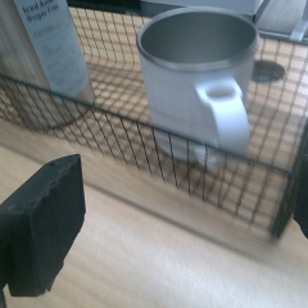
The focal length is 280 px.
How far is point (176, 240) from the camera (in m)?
0.210
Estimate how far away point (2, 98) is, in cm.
34.3
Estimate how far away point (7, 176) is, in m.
0.264
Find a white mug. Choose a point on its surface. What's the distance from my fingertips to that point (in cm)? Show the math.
Where the fingertips would meet: at (187, 169), depth ≈ 11.2 cm
White mug: at (195, 84), depth ≈ 18.2 cm
Ahead = object depth - fingertip depth = 18.2 - 11.2 = 7.0 cm
Right of the fingertips ≈ 1.1 cm
Down from the fingertips ≈ -5.2 cm
Straight-line distance = sqrt(ahead^2 + right^2 + down^2) = sqrt(7.0^2 + 1.1^2 + (-5.2)^2) = 8.8 cm
